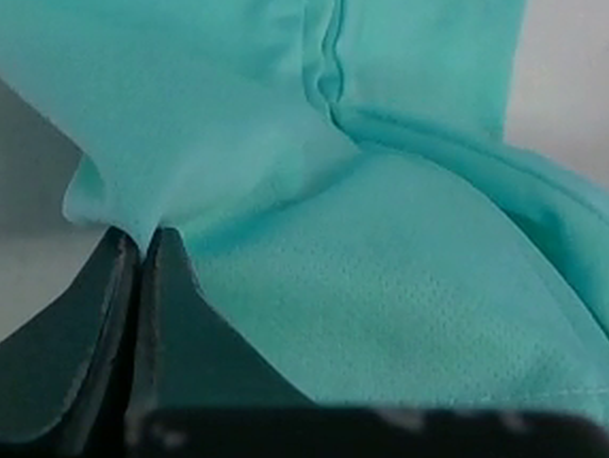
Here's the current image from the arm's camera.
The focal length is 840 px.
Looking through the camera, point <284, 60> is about 26.6cm away.
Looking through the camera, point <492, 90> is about 33.3cm away.
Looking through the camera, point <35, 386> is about 7.7cm away.
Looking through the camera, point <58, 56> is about 20.2cm away.
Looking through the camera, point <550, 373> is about 21.4cm away.
